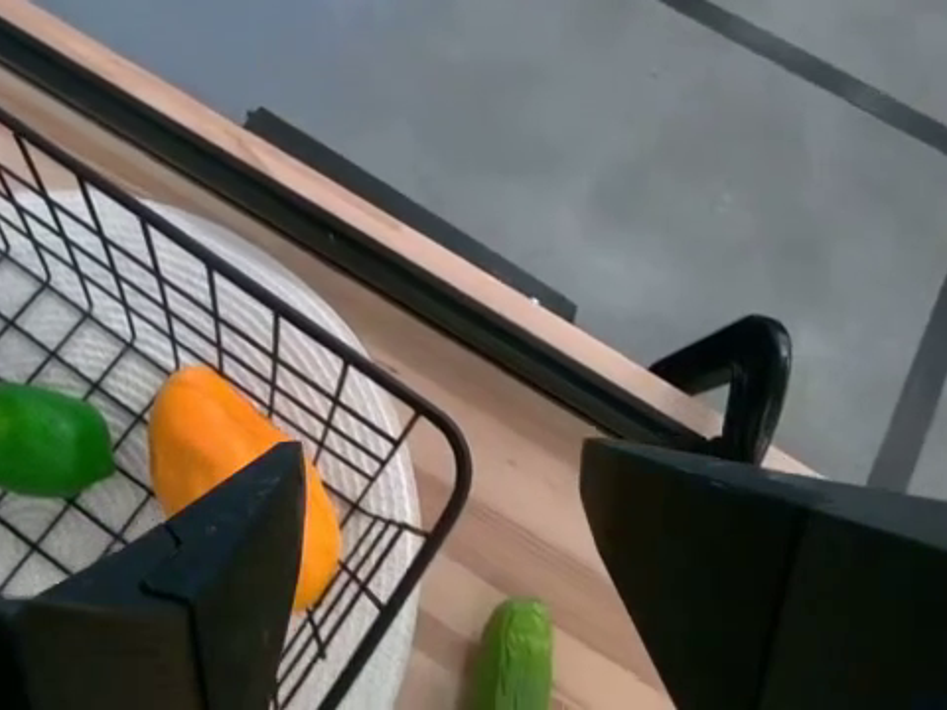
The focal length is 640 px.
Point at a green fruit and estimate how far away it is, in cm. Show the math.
Pixel: (34, 440)
Edges: (25, 494), (43, 389)
Size in pixels = √((43 - 25)² + (494 - 389)²) = 107 px
True size ≈ 4.7 cm
Depth = focal length × true size / size in pixels = 640 × 4.7 / 107 = 28.1 cm
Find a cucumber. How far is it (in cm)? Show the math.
Pixel: (513, 681)
Edges: (480, 653), (551, 653)
Size in pixels = 551 - 480 = 71 px
True size ≈ 3.2 cm
Depth = focal length × true size / size in pixels = 640 × 3.2 / 71 = 28.8 cm
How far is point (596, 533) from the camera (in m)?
0.100
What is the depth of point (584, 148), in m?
1.377
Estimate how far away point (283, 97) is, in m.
1.343
